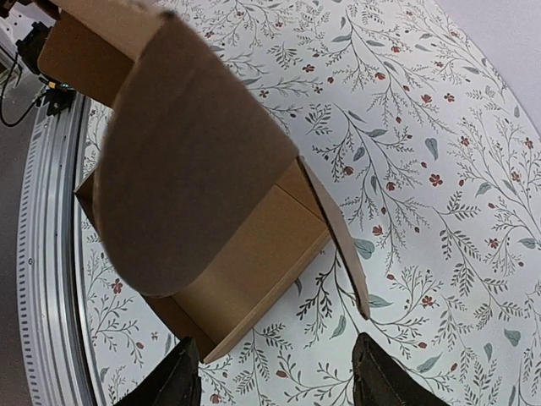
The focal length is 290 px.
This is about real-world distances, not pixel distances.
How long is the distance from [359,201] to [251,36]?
33.1 cm

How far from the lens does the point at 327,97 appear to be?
14.47 inches

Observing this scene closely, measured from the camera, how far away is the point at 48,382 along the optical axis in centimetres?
27.7

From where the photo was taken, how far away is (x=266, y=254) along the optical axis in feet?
1.008

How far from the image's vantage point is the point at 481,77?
1.150 ft

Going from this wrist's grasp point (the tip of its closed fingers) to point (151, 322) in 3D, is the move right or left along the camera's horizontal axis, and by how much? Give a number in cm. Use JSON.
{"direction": "left", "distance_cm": 14.1}

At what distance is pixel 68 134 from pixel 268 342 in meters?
0.481

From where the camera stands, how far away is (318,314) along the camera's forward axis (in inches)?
10.97

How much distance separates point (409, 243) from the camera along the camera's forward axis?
289 mm

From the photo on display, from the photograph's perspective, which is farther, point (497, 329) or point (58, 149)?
point (58, 149)

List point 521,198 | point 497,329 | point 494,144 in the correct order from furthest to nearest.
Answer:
point 494,144 → point 521,198 → point 497,329

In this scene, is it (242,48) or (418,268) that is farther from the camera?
(242,48)

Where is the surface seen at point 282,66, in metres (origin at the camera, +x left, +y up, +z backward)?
(-0.016, 0.201, -0.398)

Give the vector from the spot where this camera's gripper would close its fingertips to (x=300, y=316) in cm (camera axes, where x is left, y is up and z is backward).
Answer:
(-2.8, -6.6, -18.7)

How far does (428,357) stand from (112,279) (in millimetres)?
384

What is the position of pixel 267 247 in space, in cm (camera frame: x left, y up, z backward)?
(0.5, -5.0, -31.0)

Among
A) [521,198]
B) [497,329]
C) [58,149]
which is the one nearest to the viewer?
[497,329]

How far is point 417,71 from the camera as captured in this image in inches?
14.44

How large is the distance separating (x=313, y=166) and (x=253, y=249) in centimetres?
11.8

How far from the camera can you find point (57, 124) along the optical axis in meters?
0.443

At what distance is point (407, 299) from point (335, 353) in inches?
3.72

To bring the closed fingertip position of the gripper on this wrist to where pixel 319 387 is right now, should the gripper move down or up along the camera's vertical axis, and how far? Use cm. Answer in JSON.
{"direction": "down", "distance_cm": 13.9}

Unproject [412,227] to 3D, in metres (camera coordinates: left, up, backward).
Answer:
(-0.156, -0.029, -0.295)

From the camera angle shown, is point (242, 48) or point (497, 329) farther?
point (242, 48)

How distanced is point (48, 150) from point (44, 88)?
23.1 centimetres

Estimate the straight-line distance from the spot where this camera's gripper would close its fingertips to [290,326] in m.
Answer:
0.201

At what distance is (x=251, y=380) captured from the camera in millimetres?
263
